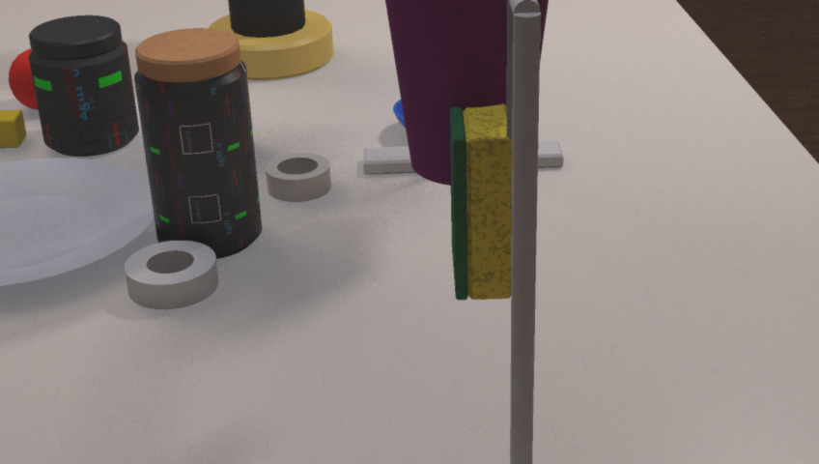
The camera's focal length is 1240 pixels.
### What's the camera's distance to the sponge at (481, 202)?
575 mm.

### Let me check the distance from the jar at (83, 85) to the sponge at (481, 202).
540 mm.

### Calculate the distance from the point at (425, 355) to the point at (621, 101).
443 mm.

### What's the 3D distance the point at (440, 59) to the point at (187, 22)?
830 mm.

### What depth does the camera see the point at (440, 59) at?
582 mm.

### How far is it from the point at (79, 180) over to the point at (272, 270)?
213 mm.

